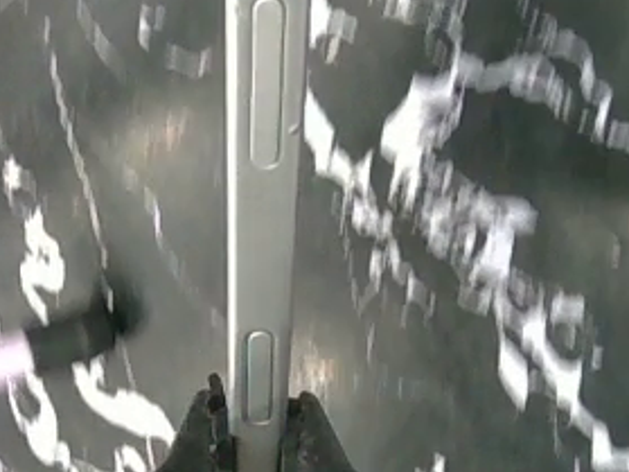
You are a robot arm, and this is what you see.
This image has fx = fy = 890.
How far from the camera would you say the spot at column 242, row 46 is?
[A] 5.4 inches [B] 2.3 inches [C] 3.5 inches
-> C
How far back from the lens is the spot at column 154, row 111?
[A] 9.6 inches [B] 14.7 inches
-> A
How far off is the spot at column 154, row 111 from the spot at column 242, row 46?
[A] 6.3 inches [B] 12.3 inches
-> A
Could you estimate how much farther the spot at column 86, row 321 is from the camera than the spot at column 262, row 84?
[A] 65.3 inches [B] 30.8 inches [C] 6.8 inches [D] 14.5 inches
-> C
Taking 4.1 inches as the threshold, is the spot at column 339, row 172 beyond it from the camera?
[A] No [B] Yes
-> B
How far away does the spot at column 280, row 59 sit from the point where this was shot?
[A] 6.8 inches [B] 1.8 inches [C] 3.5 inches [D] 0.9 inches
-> C
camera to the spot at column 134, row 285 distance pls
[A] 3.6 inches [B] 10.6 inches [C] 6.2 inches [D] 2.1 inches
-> B
